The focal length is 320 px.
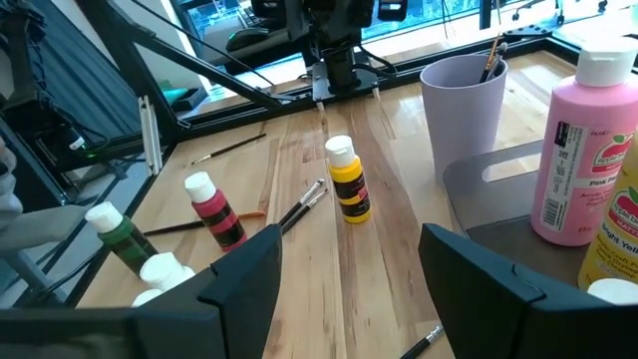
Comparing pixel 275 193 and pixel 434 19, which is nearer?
pixel 275 193

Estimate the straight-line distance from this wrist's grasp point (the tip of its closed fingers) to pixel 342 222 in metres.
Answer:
0.260

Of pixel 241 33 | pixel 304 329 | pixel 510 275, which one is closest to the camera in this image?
pixel 510 275

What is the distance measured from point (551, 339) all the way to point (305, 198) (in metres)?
0.361

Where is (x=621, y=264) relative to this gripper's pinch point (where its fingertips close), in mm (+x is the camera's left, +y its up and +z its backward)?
(-168, -33, -83)

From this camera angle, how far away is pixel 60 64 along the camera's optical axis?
2.269 metres

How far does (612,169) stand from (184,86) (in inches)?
138.72

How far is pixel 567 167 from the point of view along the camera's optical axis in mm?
229

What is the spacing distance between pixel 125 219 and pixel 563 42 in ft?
2.294

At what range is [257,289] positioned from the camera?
76 mm

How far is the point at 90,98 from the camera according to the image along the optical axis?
2.451 meters

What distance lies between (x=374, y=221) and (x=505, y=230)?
0.127 meters

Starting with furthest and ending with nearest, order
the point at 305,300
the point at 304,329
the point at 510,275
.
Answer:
the point at 305,300
the point at 304,329
the point at 510,275

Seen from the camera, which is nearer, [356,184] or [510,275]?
[510,275]

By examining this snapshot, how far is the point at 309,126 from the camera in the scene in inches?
22.32

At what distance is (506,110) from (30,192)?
283.8 centimetres

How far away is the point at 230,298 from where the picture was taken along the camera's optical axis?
61 millimetres

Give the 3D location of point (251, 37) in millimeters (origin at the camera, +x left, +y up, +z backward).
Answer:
(197, 379, -859)

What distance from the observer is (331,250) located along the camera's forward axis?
1.111ft

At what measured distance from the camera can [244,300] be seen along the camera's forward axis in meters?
0.068

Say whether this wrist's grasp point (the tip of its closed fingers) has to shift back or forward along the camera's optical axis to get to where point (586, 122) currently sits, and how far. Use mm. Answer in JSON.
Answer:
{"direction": "forward", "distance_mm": 95}

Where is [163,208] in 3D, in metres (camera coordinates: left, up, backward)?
(0.241, -0.044, -0.481)

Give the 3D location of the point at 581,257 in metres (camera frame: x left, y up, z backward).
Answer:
(-0.210, -0.064, -0.262)

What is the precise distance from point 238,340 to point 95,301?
0.403 m

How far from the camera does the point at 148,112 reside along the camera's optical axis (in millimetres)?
586

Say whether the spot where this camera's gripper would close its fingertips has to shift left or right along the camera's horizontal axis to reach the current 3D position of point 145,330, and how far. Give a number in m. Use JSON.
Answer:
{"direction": "left", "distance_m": 0.031}

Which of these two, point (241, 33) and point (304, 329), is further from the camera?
point (241, 33)
